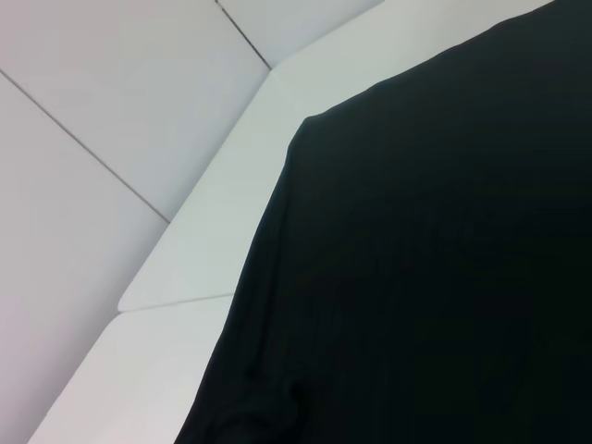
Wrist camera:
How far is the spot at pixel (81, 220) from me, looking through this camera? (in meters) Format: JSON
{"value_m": 0.808}
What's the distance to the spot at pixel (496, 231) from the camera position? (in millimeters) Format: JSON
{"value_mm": 394}
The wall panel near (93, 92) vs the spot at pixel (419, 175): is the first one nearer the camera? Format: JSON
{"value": false}
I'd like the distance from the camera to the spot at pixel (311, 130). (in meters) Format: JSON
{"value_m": 0.738}
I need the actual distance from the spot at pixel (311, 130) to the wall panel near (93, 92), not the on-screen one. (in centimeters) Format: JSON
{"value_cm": 34.1}
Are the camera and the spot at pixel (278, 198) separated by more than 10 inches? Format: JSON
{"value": true}
